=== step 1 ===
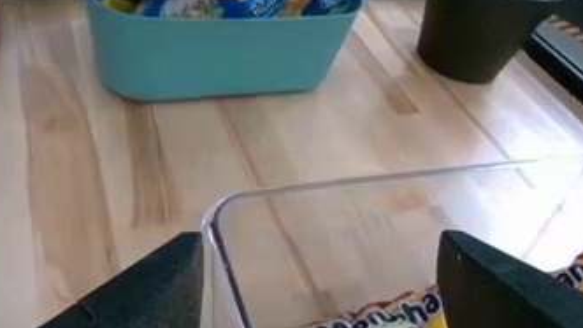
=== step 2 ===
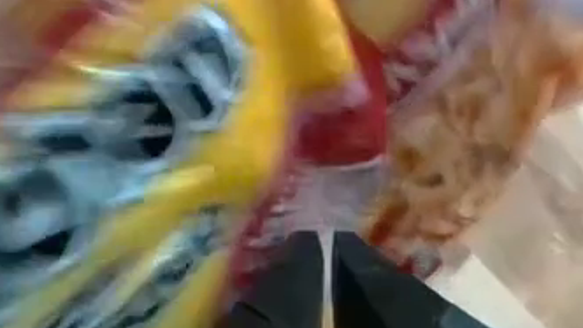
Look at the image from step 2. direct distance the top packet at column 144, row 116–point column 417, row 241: 72 mm
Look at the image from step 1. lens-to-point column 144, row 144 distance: 382 mm
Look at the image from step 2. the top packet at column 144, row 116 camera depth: 129 mm
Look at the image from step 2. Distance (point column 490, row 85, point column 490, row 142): 14 mm
